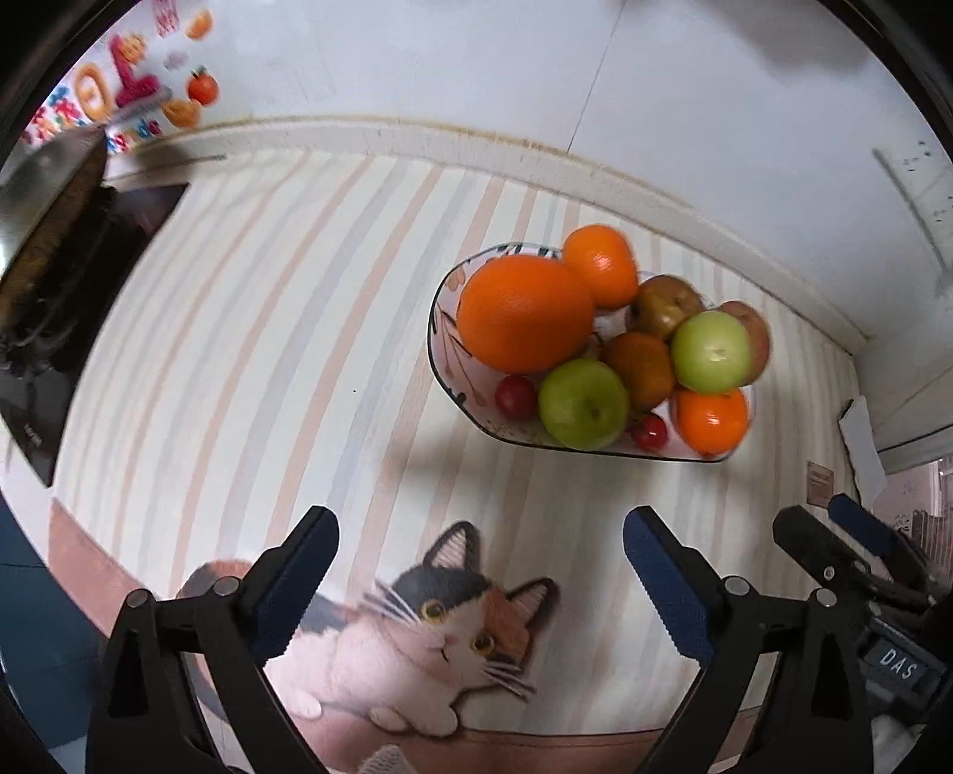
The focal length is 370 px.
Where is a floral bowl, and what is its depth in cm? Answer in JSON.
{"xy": [471, 383], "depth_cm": 23.9}
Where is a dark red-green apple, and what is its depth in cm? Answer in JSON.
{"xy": [759, 334], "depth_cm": 21.4}
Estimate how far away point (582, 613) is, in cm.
21.5
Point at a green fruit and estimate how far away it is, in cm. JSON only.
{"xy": [584, 401], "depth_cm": 18.7}
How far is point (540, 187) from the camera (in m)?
0.33
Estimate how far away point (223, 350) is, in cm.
24.0
